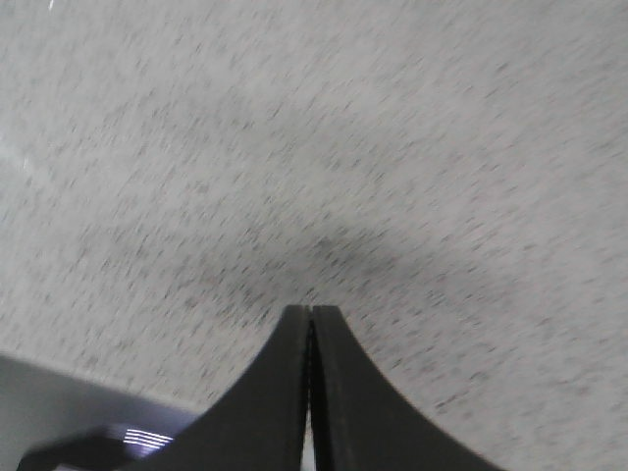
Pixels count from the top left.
Input: Estimate the camera's range to the spot at (x=72, y=96). [centimeters] Tell me briefly.
Output: Maybe 32.5 centimetres.
Input: Is the spot at (x=439, y=47) nearer to the camera than the spot at (x=413, y=439), or the other way round? Tell me briefly.
Output: The spot at (x=413, y=439) sits closer.
Input: what is distance of the spot at (x=440, y=368) to the camera
[centimeters] Tell me briefly.
Output: 25.5 centimetres or so.
Input: Where along the depth axis is the spot at (x=271, y=17), counting from the camera (centimeters)? Tell me briefly.
Output: The depth is 34.3 centimetres.
Input: Judge whether the spot at (x=408, y=397) lies more than 50 centimetres away from the camera.
Output: No.
Input: Along the viewing direction, how far away is the spot at (x=506, y=123) (centimeters)? Tell me briefly.
Output: 30.8 centimetres.
